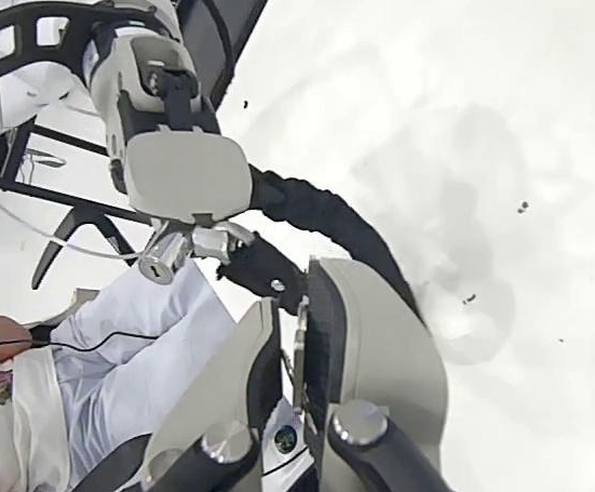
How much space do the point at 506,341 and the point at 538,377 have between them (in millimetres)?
36

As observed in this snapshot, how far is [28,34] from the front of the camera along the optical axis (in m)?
0.293

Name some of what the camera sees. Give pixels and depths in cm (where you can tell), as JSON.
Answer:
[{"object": "key", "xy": [299, 370]}, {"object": "lock", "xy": [172, 257], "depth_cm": 24.3}]

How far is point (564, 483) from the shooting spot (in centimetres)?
33.4

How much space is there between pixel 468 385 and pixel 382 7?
0.395 m

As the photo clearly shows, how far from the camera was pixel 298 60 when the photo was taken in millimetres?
644

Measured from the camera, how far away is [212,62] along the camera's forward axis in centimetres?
118.0

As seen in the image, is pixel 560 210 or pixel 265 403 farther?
pixel 560 210

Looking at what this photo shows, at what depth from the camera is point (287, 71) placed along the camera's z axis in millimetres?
655

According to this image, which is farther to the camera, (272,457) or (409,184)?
(272,457)

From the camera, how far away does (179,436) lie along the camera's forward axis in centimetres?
8.9

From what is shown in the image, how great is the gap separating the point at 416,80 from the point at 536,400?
31.2 cm

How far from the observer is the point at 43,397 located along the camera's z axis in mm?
846

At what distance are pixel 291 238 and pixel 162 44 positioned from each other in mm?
329

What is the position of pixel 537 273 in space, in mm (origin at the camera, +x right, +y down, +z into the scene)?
(178, 21, 382)

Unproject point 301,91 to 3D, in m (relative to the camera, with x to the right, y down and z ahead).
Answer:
(0.000, -0.181, 0.627)

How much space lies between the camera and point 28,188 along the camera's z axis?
1118 millimetres

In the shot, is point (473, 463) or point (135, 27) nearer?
point (135, 27)
